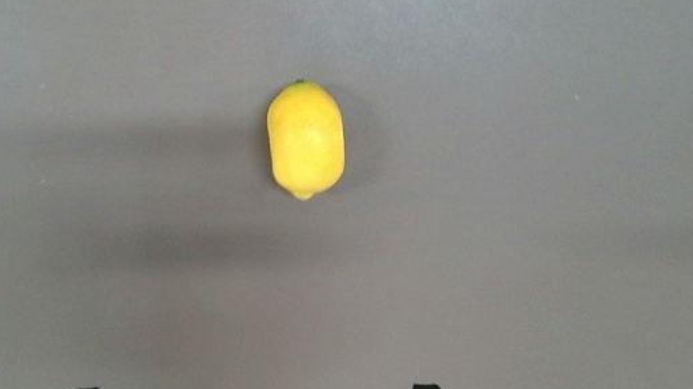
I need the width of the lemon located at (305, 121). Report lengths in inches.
2.2in
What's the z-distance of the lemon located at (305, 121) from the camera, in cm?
39.0cm
